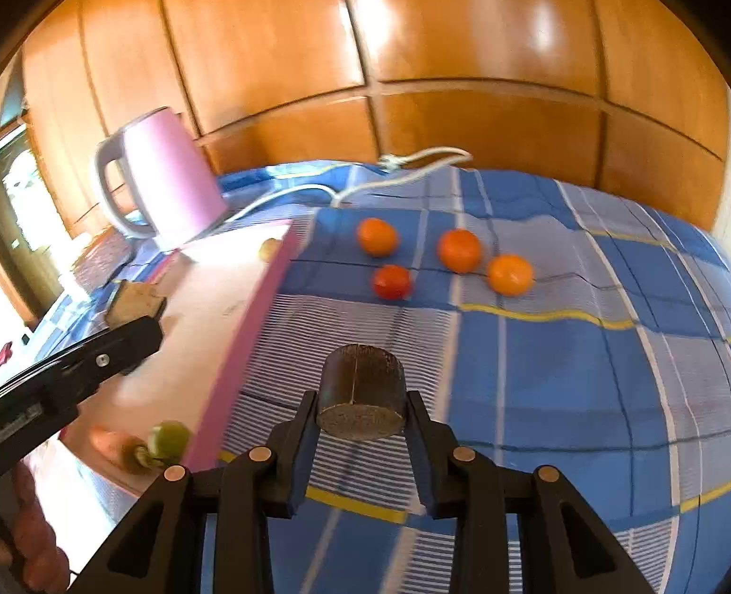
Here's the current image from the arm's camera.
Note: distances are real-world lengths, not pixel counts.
Q: What's the spatial distance between the spot at x=241, y=139 and the spot at x=399, y=522?
A: 25.0 inches
Q: Depth to the spot at x=241, y=139, please.
A: I'd estimate 19.3 inches.
Q: Between the spot at x=461, y=391 and the spot at x=584, y=248, which is at greater depth?
A: The spot at x=584, y=248 is the farther one.
Q: Estimate depth: the spot at x=375, y=228.
A: It's about 10.6 inches away.
Q: Estimate the camera's range to the spot at x=399, y=522.
A: It's 4.3 inches away.
